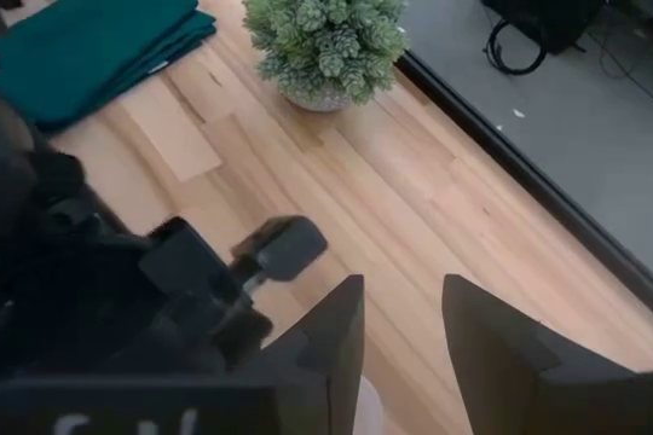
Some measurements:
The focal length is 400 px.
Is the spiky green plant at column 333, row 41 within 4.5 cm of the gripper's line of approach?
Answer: no
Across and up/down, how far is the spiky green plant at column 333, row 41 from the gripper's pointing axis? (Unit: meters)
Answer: Move 0.044 m to the left and 0.080 m up.
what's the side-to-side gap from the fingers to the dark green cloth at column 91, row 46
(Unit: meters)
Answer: From here, 0.288 m to the left.
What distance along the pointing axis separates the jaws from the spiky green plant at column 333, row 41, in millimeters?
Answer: About 261 mm along the axis.
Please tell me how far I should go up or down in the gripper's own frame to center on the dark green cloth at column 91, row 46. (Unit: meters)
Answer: The TCP, moving up or down in the gripper's frame to center on the dark green cloth at column 91, row 46, needs to go 0.082 m up.
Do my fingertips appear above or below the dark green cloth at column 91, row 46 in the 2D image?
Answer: In the 2D image, the fingertips are below the dark green cloth at column 91, row 46.
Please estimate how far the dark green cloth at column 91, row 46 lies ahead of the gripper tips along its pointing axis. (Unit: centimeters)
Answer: Approx. 32.3 cm.
